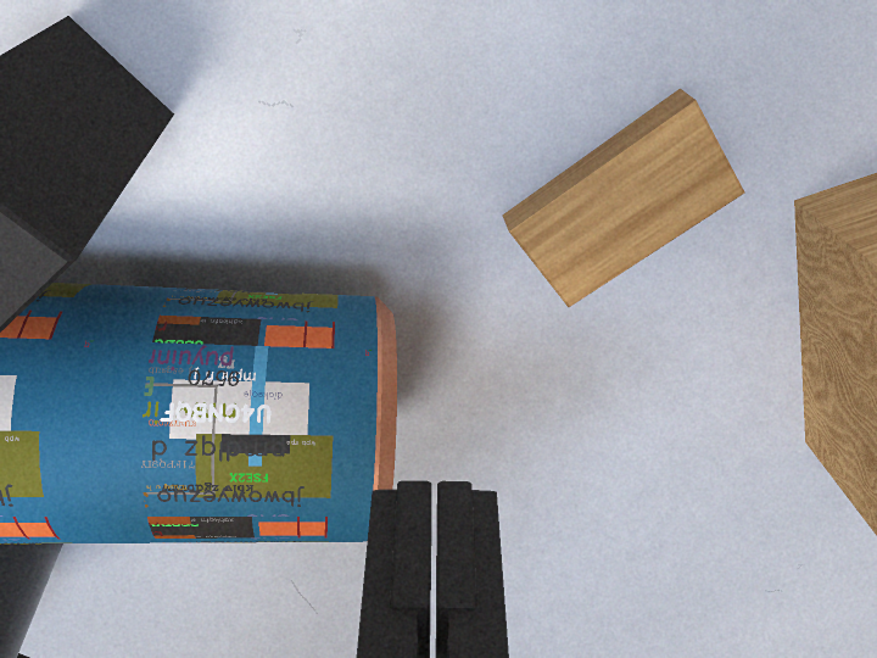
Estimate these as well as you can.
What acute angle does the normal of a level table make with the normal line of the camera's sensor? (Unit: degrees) 34
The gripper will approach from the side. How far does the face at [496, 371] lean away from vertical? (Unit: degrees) 90
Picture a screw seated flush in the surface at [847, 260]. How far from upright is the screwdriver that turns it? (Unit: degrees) 90
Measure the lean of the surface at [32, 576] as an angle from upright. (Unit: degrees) 0
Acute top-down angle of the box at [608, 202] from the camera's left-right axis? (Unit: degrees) 37
